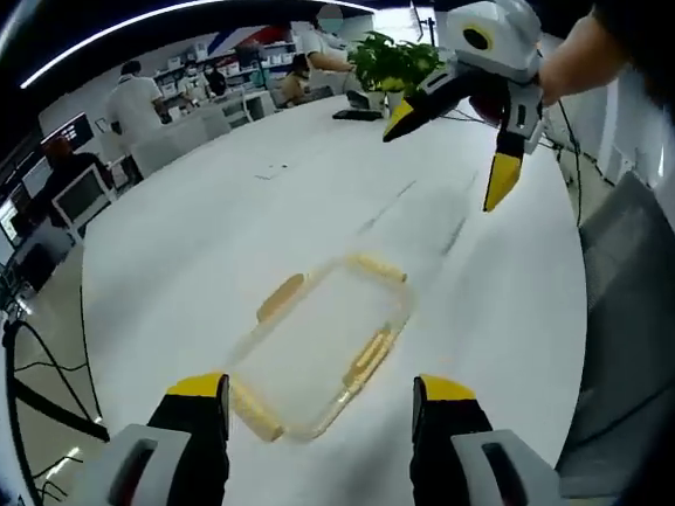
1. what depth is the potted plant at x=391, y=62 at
The depth is 62.4 centimetres.
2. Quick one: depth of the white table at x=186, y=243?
It's about 34.9 centimetres away.
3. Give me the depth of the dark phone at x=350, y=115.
77.1 centimetres.
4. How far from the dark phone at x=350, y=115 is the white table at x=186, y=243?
roughly 69.5 centimetres
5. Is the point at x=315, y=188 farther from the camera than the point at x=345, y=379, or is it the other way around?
That would be the point at x=315, y=188.
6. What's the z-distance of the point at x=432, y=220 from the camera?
Its depth is about 32.4 centimetres.
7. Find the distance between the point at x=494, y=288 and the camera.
About 23.3 centimetres from the camera.
